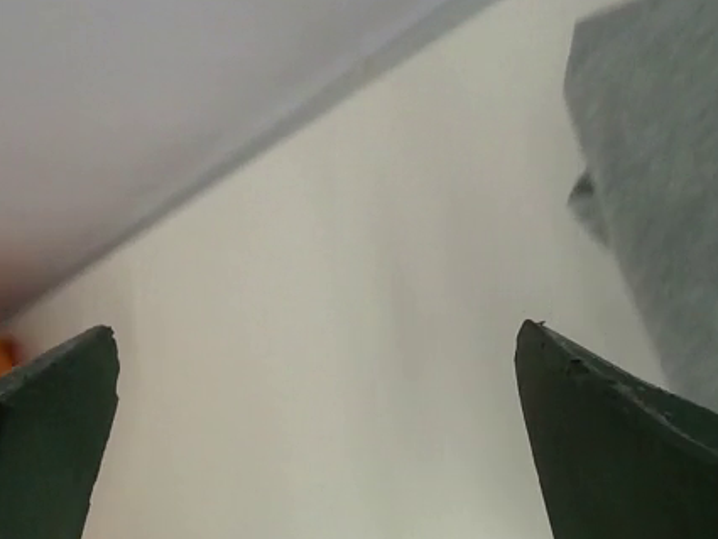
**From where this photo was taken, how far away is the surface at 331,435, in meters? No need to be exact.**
0.34 meters.

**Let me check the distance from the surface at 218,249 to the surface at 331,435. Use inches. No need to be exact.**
6 inches.

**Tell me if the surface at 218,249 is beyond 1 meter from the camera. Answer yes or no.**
No.

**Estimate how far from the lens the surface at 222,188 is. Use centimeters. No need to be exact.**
44 centimeters.

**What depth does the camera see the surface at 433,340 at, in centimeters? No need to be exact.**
31 centimeters.

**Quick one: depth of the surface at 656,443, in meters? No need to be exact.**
0.09 meters.

